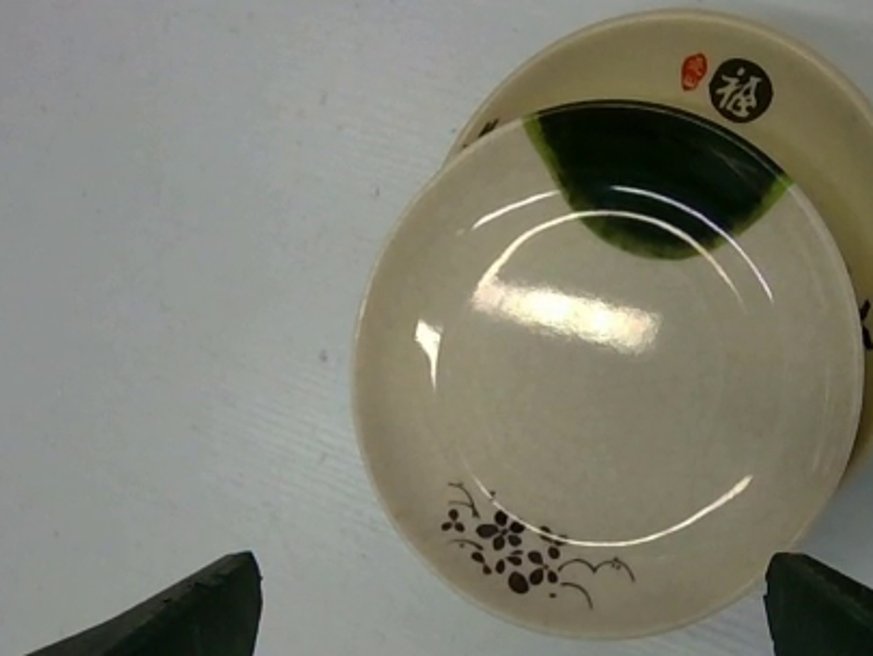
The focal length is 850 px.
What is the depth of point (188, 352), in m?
0.347
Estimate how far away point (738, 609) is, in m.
0.273
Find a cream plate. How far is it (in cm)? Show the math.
Location: (611, 342)
Edges: (422, 553), (789, 185)
Apparent span = sqrt((789 - 422)^2 + (553 - 185)^2) = 520 px
Physical span: about 14.7 cm
Depth = focal length * physical span / apparent span = 850 * 14.7 / 520 = 24.0 cm
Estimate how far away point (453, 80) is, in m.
0.290
